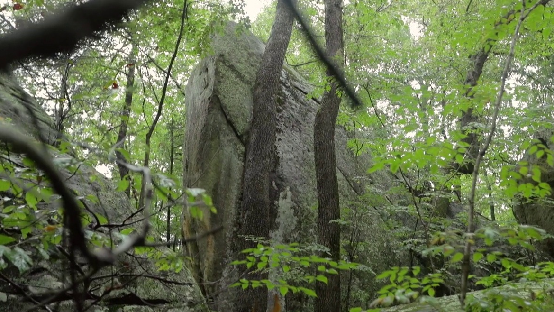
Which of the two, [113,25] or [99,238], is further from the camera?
[99,238]

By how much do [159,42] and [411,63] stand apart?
5794 millimetres

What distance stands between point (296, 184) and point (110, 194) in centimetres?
434

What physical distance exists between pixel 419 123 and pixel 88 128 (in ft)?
18.7

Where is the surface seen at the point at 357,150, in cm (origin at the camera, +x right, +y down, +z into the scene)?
(147, -10, 726)

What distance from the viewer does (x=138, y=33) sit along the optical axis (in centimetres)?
543

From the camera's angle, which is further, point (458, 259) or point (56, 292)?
point (458, 259)

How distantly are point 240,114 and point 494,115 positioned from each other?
6.73 meters

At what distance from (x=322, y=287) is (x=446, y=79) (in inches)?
191

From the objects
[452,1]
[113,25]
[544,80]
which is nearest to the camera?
[113,25]

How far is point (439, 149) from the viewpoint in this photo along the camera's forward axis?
8.56 ft

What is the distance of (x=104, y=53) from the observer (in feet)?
19.7

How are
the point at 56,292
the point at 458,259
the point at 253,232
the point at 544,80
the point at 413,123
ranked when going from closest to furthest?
the point at 56,292
the point at 458,259
the point at 413,123
the point at 253,232
the point at 544,80

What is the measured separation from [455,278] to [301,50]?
852 centimetres

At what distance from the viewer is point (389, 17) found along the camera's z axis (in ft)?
27.7

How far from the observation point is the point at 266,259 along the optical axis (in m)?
2.63

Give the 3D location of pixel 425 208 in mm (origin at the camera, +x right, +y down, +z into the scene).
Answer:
(2882, 1014, 7674)

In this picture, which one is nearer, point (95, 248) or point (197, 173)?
point (95, 248)

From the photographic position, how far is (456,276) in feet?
24.1

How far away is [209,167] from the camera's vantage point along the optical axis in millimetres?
8042

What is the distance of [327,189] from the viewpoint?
6.88 metres

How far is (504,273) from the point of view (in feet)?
9.90

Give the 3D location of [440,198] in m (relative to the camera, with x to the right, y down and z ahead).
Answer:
(3.65, 0.94, 8.80)
